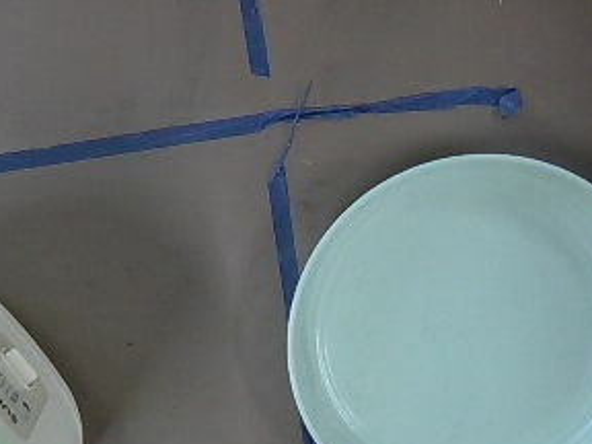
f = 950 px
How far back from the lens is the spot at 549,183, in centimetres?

about 49.6 centimetres

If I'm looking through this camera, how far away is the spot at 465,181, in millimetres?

about 496 millimetres

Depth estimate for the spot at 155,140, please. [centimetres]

about 49.7 centimetres

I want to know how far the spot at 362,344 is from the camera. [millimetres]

about 510 millimetres

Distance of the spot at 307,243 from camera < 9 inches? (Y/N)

N

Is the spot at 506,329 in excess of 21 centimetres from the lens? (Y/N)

Y

